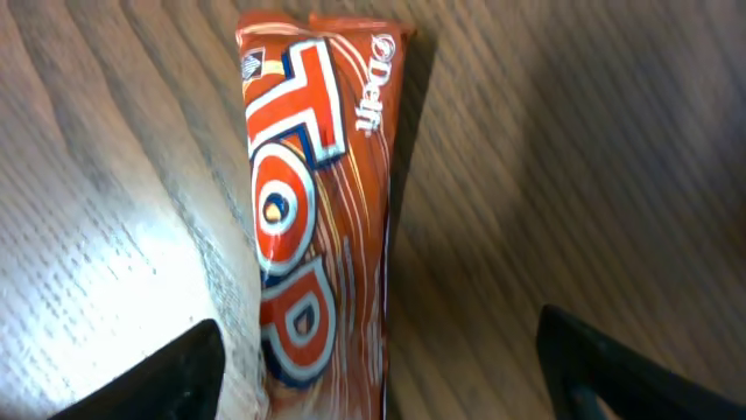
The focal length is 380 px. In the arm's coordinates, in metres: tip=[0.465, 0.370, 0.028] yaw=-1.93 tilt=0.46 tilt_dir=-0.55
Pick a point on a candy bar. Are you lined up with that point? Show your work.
Candy bar: pixel (315, 233)
Where the gripper would land: (363, 328)
Error right in the image ~ -0.014 m
Error up in the image ~ 0.028 m
Image right, in the arm's axes = (cos(yaw), sin(yaw)) = (cos(-1.93), sin(-1.93)) = (-0.352, -0.936)
Image up, in the arm's axes = (-sin(yaw), cos(yaw)) = (0.936, -0.352)
Move = error right * image right + error up * image up = -0.014 * (-0.352, -0.936) + 0.028 * (0.936, -0.352) = (0.031, 0.003) m
New position = tip + move = (0.465, 0.370) + (0.031, 0.003) = (0.496, 0.373) m
Distance to move = sqrt(0.031**2 + 0.003**2) = 0.031 m
Lined up (within 0.02 m)? 0.031 >= 0.02, so no
